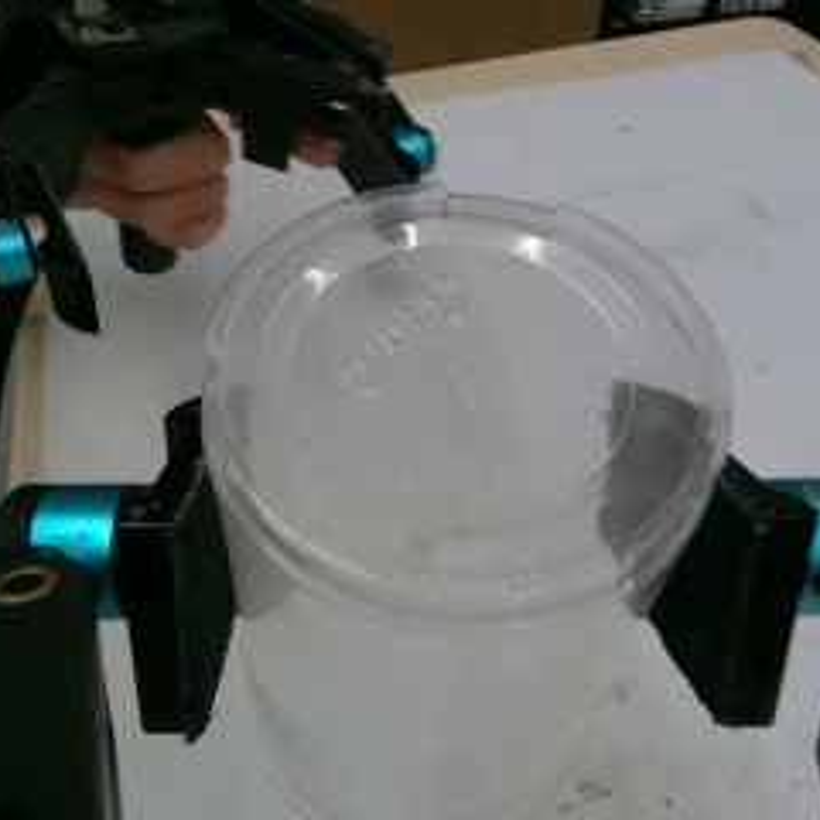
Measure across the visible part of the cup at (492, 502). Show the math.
Real span ≈ 5.0 cm
Opposite edges: (220, 502), (705, 502)
Span in the image = 705 − 220 = 485 px
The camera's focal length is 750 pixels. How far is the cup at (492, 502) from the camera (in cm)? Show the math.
Distance = focal length × real span / span in the image = 750 × 5.0 / 485 = 7.7 cm
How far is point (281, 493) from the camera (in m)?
0.076
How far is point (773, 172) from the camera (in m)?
0.420
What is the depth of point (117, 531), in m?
0.076
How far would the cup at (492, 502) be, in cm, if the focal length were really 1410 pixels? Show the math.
Distance = focal length × real span / span in the image = 1410 × 5.0 / 485 = 14.5 cm
